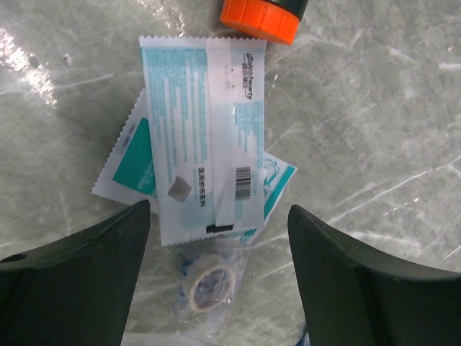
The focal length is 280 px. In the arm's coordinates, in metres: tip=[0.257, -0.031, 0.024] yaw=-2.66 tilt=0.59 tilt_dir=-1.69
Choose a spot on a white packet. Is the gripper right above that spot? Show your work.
White packet: at (207, 112)
Going straight down, the gripper lands at: (213, 201)
Error right in the image ~ -0.002 m
Error up in the image ~ 0.048 m
Image right, in the arm's axes = (cos(yaw), sin(yaw)) = (cos(-2.66), sin(-2.66)) = (-0.886, -0.463)
Image up, in the arm's axes = (-sin(yaw), cos(yaw)) = (0.463, -0.886)
Move = error right * image right + error up * image up = -0.002 * (-0.886, -0.463) + 0.048 * (0.463, -0.886) = (0.024, -0.042) m
New position = tip + move = (0.257, -0.031) + (0.024, -0.042) = (0.281, -0.073) m
Length of the move = sqrt(0.024**2 + (-0.042)**2) = 0.048 m
Lined up (within 0.02 m)? 0.048 >= 0.02, so no
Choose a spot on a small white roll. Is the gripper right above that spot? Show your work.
Small white roll: at (209, 285)
Going straight down, the gripper lands at: (213, 201)
Error right in the image ~ -0.005 m
Error up in the image ~ -0.057 m
Image right, in the arm's axes = (cos(yaw), sin(yaw)) = (cos(-2.66), sin(-2.66)) = (-0.886, -0.463)
Image up, in the arm's axes = (-sin(yaw), cos(yaw)) = (0.463, -0.886)
Move = error right * image right + error up * image up = -0.005 * (-0.886, -0.463) + (-0.057) * (0.463, -0.886) = (-0.022, 0.053) m
New position = tip + move = (0.257, -0.031) + (-0.022, 0.053) = (0.235, 0.022) m
Length of the move = sqrt((-0.022)**2 + 0.053**2) = 0.057 m
Lined up (within 0.02 m)? 0.057 >= 0.02, so no
